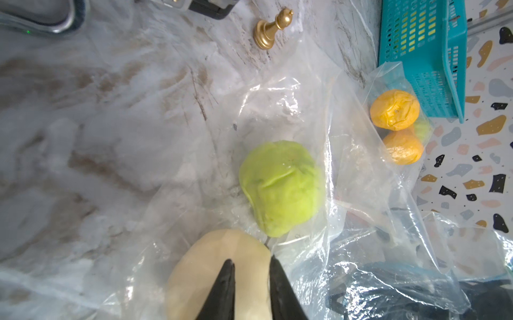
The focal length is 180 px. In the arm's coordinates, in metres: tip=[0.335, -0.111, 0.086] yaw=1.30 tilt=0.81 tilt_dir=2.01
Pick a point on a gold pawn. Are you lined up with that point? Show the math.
Gold pawn: at (264, 31)
Where the gripper would land if it went straight down: (199, 231)
Error right in the image ≈ 0.059 m
Error up in the image ≈ 0.178 m
Image right, in the arm's axes = (cos(yaw), sin(yaw)) = (cos(1.30), sin(1.30)) = (0.267, 0.964)
Image up, in the arm's axes = (-sin(yaw), cos(yaw)) = (-0.964, 0.267)
Move = error right · image right + error up · image up = 0.059 · (0.267, 0.964) + 0.178 · (-0.964, 0.267) = (-0.156, 0.104) m
New position = tip + move = (0.335, -0.111) + (-0.156, 0.104) = (0.179, -0.007) m
Distance to move = √((-0.156)² + 0.104²) = 0.187 m
Lined up (within 0.02 m)? 0.187 ≥ 0.02, so no
